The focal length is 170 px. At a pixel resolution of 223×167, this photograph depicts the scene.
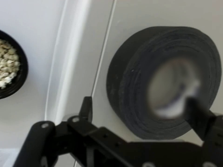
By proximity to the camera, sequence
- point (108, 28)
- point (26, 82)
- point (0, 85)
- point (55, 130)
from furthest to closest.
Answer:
point (26, 82) → point (0, 85) → point (108, 28) → point (55, 130)

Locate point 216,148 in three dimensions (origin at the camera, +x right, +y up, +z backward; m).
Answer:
(0.050, -0.031, -0.083)

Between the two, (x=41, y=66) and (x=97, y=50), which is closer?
(x=97, y=50)

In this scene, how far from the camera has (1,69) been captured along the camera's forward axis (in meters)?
0.434

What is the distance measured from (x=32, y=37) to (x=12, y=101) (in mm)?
196

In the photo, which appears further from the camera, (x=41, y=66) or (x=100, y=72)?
(x=41, y=66)

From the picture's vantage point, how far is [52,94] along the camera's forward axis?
526 mm

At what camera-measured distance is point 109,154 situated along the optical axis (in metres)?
0.080

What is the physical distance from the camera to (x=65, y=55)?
0.498 meters

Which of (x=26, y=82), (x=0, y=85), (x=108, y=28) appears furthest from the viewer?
(x=26, y=82)

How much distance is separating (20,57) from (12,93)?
0.312 feet

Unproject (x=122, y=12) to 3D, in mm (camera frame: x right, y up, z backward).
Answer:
(14, 88, -211)

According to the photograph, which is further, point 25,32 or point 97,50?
point 25,32

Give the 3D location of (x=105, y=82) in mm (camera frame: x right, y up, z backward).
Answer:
(-9, 1, -239)

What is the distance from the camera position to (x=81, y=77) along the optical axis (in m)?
0.222

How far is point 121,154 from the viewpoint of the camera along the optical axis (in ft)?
0.250

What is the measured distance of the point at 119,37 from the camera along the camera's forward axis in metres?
0.222

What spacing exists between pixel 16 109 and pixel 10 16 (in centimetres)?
26.4

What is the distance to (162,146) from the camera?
93 millimetres

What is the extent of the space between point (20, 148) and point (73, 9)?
18.38 inches

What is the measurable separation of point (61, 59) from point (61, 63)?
0.040 ft

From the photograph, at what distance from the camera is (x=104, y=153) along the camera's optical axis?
0.084 meters
